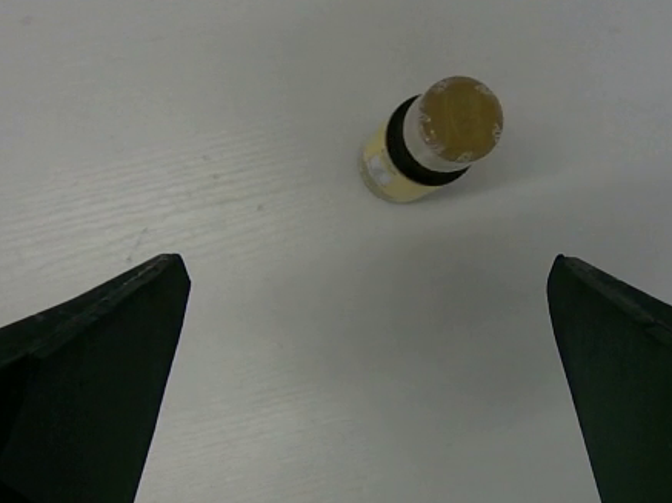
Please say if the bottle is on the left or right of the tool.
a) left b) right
b)
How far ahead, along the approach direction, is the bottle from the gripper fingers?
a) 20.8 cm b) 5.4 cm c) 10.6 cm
b)
